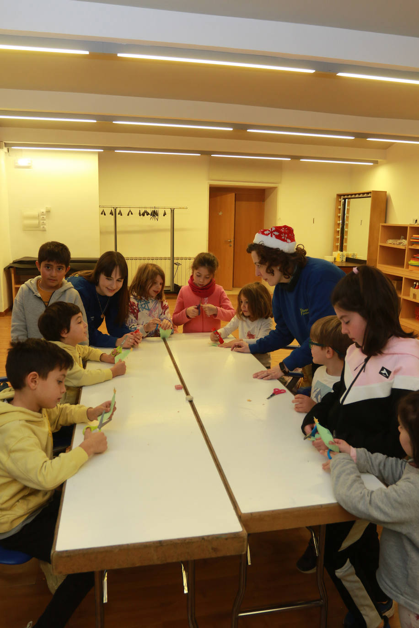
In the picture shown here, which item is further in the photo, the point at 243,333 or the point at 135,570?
the point at 243,333

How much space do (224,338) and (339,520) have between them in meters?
1.96

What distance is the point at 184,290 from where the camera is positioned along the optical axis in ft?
11.9

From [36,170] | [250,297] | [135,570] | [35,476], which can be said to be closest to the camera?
[35,476]

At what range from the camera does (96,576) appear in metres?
1.37

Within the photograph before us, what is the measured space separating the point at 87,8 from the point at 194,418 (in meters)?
3.12

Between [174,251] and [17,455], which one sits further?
[174,251]

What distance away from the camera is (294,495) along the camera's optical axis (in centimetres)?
134

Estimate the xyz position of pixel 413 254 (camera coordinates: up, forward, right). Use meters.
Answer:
(0.96, 7.54, 3.30)

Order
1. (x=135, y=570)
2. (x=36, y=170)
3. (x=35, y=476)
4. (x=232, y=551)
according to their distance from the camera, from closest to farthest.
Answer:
1. (x=232, y=551)
2. (x=35, y=476)
3. (x=135, y=570)
4. (x=36, y=170)

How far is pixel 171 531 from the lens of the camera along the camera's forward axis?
3.82ft

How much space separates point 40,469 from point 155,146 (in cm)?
754

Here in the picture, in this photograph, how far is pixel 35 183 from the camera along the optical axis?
8211mm

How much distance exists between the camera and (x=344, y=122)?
658 cm

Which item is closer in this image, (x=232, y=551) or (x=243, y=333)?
(x=232, y=551)

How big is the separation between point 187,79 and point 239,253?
596 centimetres

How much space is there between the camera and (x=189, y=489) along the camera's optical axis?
1.35 metres

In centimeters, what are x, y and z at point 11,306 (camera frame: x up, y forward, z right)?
(12, 815, -347)

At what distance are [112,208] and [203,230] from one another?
1909 mm

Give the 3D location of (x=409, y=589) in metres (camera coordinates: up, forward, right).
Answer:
(-0.82, 1.38, 0.59)

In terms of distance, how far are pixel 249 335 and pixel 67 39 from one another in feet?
8.52

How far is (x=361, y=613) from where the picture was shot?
1.60m

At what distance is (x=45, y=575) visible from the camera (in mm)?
1688
